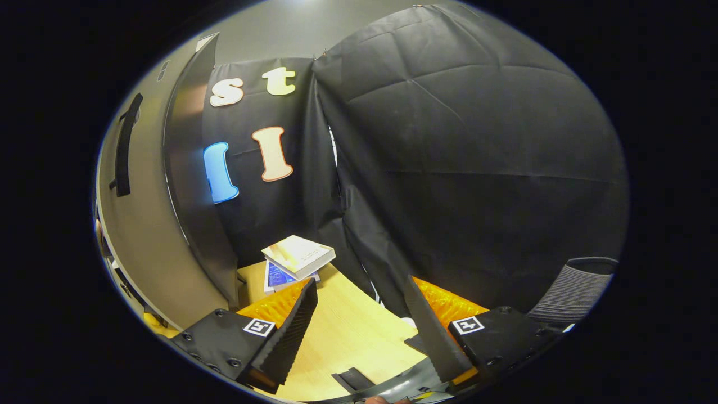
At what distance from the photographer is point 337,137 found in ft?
2.861

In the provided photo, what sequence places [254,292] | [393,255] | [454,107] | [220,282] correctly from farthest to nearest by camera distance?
[393,255]
[254,292]
[454,107]
[220,282]

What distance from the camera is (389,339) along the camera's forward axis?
0.286 m

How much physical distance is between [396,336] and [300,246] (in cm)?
46.2

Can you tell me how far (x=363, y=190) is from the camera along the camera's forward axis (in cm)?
87.2

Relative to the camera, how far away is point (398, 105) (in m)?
0.509

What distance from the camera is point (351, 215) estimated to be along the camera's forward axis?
3.103 feet

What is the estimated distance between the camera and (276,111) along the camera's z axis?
765 millimetres

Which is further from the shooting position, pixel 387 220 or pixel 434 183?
pixel 387 220

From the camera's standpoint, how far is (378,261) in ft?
2.868

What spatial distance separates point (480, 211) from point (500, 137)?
0.241m

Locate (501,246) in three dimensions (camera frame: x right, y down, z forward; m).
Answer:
(0.419, 0.144, 0.387)

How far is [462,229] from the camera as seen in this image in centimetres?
48.8

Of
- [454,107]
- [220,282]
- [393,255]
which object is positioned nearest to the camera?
[220,282]

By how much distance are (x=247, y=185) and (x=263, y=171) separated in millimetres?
113

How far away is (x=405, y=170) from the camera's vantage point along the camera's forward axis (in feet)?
1.978

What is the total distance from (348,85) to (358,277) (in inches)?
44.40

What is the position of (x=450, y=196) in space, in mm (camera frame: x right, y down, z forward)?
(274, -19, 491)

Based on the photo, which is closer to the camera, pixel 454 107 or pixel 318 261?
pixel 454 107

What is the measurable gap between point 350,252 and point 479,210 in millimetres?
734

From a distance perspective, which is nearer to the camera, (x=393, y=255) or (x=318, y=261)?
(x=318, y=261)

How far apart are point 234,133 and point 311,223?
677 millimetres

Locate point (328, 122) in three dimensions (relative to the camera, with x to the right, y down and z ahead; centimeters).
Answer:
(-17.1, -49.9, 89.3)
